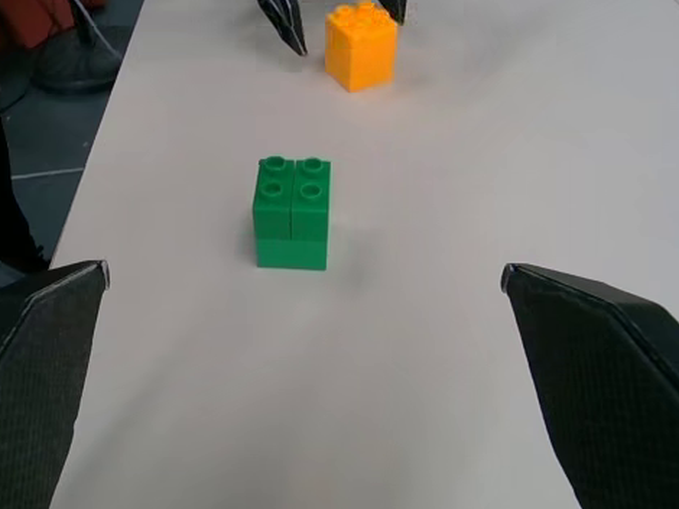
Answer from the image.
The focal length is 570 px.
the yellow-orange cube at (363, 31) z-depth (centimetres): 31.6
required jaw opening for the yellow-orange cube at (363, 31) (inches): 1.6
